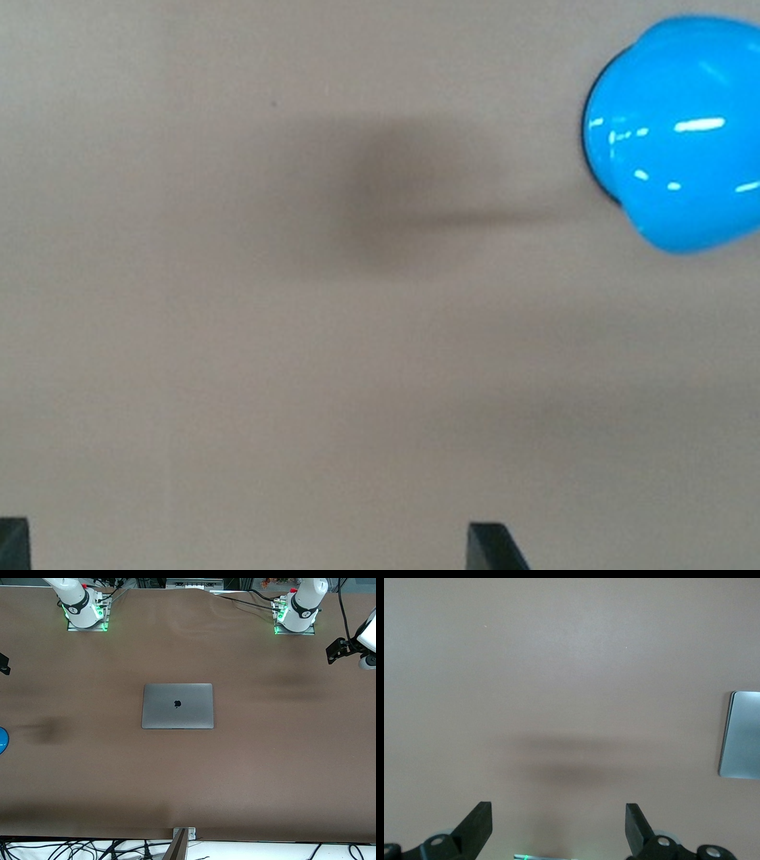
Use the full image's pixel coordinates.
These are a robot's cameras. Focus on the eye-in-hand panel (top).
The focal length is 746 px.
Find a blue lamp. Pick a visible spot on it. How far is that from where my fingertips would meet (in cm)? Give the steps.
Where the fingertips would meet: pixel (255, 537), depth ≈ 16.4 cm
Blue lamp: pixel (732, 137), depth ≈ 32.3 cm
Forward = object depth - fingertip depth = 32.3 - 16.4 = 15.9 cm
Right of the fingertips ≈ 19.8 cm
Down from the fingertips ≈ -11.7 cm
Total distance = √(forward² + right² + down²) = √(15.9² + 19.8² + (-11.7)²) = 28.0 cm
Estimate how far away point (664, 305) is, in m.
0.61
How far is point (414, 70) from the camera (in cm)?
57.0
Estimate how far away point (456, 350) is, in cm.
60.7
